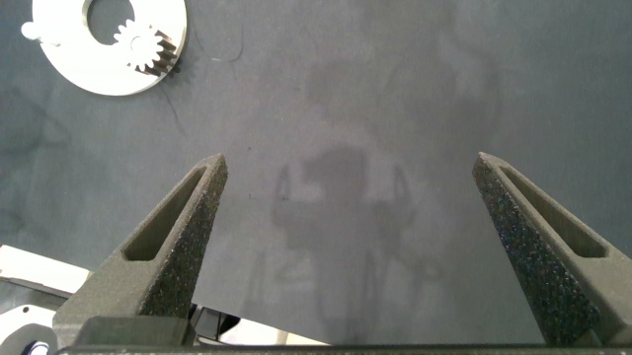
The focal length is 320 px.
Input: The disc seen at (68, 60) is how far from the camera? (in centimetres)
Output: About 29.0 cm.
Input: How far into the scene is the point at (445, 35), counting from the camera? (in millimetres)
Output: About 285 mm.
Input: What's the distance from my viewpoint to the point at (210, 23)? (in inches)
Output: About 11.5 in.
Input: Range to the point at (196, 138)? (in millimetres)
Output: About 303 mm.
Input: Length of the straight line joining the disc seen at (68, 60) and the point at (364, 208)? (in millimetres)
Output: About 304 mm.
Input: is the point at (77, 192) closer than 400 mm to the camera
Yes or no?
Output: Yes.
